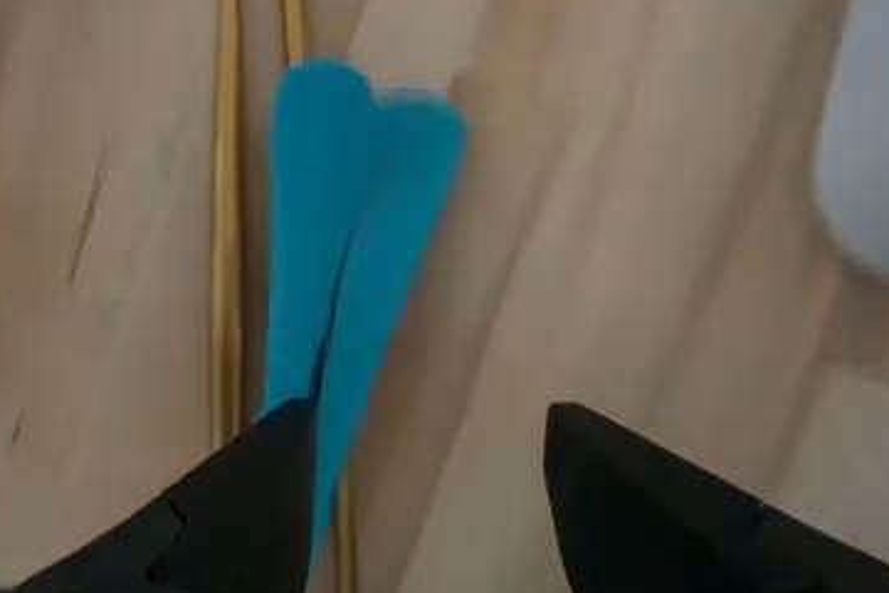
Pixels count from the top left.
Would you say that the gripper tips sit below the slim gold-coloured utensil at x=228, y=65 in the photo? yes
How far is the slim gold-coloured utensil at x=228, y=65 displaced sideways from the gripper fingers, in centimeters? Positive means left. 3.8
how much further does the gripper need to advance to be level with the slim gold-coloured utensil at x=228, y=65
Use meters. 0.065
